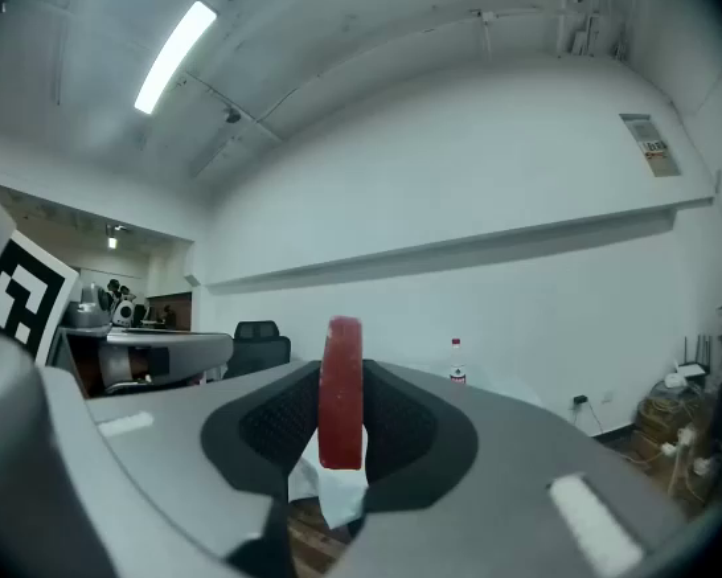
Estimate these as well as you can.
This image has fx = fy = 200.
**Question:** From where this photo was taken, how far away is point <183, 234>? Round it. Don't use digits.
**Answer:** Two hundred nineteen centimetres

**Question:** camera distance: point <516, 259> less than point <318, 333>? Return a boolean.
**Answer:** True

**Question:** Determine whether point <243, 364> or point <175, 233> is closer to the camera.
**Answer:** Point <243, 364>

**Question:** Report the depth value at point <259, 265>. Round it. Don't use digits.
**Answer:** One hundred eighty-four centimetres

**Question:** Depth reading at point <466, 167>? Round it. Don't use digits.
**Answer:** One hundred seven centimetres

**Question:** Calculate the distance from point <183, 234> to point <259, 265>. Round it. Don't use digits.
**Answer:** One hundred sixty-seven centimetres

